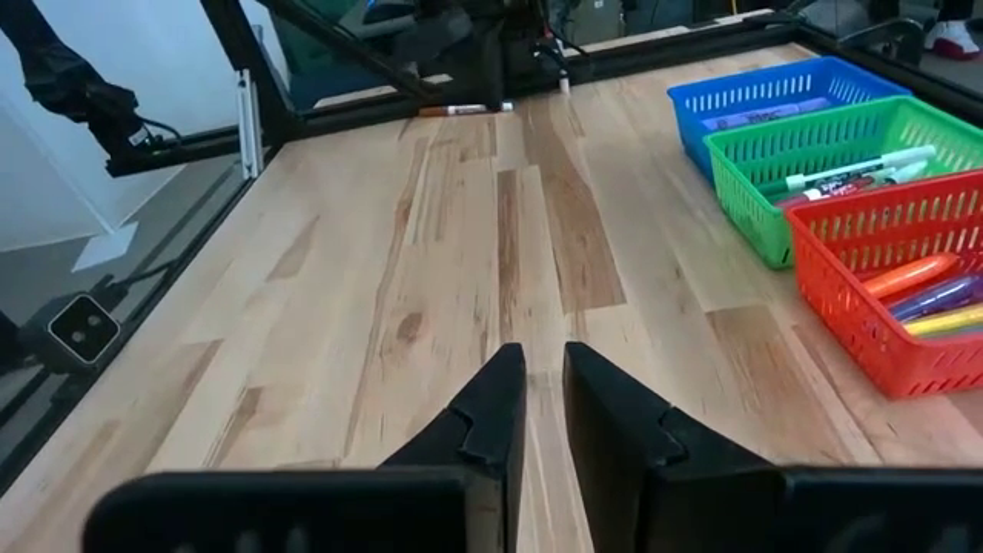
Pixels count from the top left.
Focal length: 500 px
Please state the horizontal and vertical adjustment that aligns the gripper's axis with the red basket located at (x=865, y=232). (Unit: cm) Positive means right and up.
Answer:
[20.6, -2.2]
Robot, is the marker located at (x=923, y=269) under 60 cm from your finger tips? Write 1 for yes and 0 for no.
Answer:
1
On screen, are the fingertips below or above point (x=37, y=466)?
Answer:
above
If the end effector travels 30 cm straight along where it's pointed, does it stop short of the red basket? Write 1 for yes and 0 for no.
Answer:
0
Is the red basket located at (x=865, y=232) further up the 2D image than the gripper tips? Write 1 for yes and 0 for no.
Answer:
1
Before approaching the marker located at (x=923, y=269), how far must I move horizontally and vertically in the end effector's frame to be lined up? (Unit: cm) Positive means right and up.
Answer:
[23.8, -4.1]
